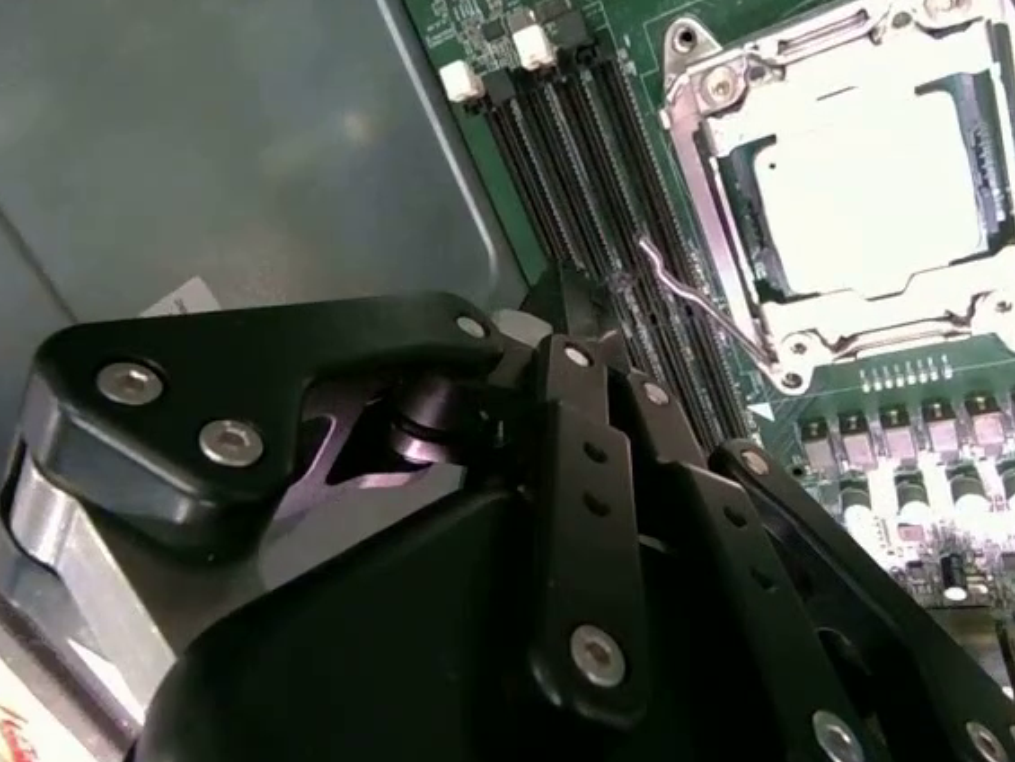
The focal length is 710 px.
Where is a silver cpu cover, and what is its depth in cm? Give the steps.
Pixel: (866, 148)
Opposite edges: (839, 5), (900, 348)
Size in the image = sqrt((900 - 839)^2 + (348 - 5)^2) = 348 px
True size ≈ 8.2 cm
Depth = focal length * true size / size in the image = 710 * 8.2 / 348 = 16.7 cm
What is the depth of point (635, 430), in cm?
11.5
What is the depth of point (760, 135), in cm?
16.2
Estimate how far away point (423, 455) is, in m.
0.108
